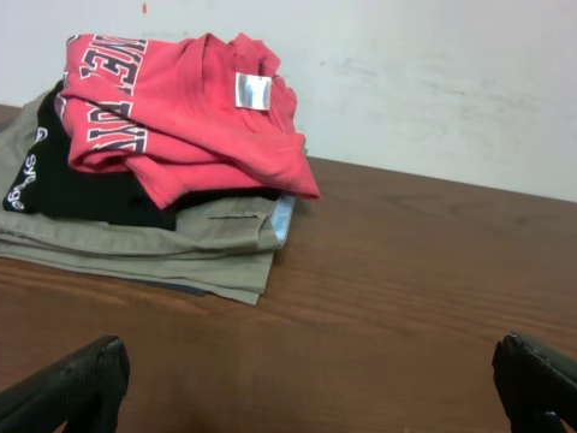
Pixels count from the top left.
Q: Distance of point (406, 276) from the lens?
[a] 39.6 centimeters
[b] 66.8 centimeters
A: [a]
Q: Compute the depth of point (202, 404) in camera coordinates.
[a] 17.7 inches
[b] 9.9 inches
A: [b]
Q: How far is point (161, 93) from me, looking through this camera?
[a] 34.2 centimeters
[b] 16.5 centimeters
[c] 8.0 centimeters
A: [a]
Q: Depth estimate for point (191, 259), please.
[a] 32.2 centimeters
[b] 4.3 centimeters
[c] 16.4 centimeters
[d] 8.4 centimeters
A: [a]
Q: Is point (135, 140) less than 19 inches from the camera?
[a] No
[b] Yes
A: [b]
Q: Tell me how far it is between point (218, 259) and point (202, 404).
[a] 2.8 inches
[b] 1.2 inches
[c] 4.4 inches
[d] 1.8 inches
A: [c]
